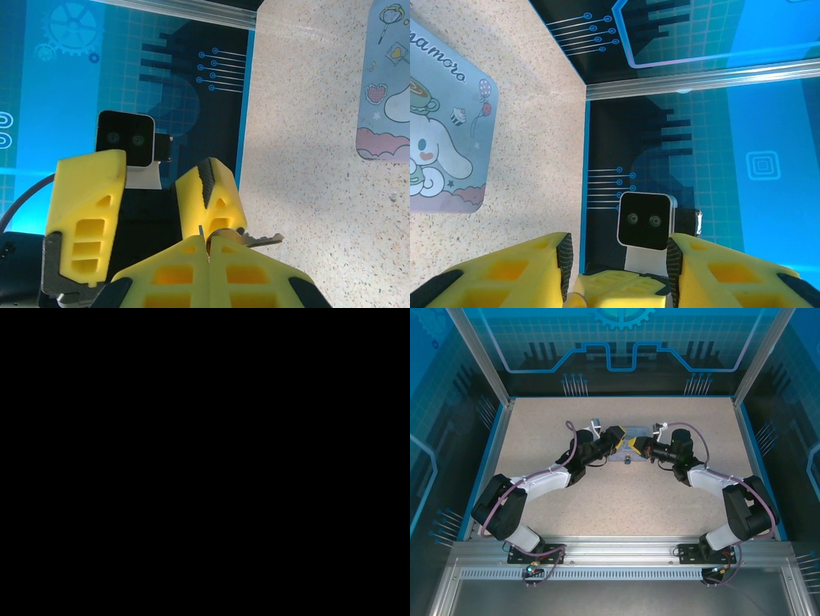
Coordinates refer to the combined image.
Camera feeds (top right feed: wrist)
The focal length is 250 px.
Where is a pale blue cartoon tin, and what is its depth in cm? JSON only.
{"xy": [449, 122], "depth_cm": 19.4}
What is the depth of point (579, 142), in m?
0.677
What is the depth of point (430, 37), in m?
0.180
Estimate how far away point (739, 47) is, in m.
0.618
